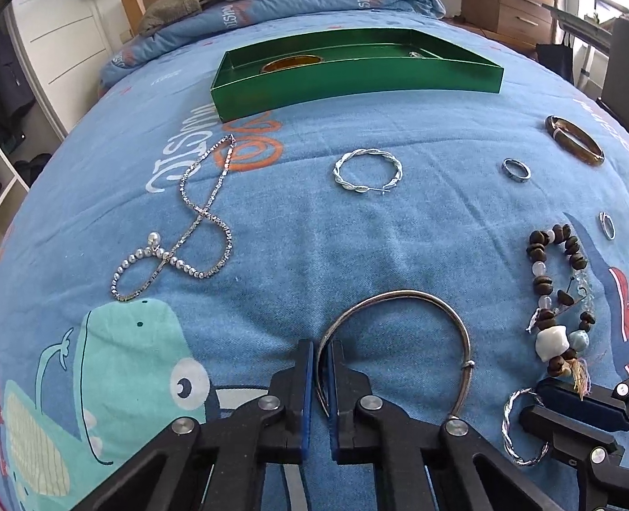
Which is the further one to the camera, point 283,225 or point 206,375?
point 283,225

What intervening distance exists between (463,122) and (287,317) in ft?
0.643

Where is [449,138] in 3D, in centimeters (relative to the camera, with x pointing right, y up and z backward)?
(9.4, 8.4, -16.5)

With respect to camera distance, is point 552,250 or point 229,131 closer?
point 552,250

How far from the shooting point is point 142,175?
7.74 inches

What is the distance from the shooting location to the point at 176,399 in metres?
0.102

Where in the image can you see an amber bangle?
(290,64)

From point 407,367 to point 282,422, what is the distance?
5.4cm

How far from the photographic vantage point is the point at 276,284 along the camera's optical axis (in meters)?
0.125

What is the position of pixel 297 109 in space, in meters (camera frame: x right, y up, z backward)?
(-0.014, 0.122, -0.209)

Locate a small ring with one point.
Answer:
(606, 226)

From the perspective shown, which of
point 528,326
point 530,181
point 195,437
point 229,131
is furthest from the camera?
point 229,131

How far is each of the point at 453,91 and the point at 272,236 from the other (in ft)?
0.777

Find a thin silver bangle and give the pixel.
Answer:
[422,299]

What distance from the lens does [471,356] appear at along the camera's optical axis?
0.311ft

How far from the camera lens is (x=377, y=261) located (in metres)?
0.123

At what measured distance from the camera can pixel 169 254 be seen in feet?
0.471

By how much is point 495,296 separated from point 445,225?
4.4cm

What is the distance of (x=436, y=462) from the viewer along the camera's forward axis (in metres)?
0.055

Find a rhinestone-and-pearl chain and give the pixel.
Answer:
[198,222]

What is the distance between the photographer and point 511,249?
0.375ft

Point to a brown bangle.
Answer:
(574, 139)

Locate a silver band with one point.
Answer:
[515,168]
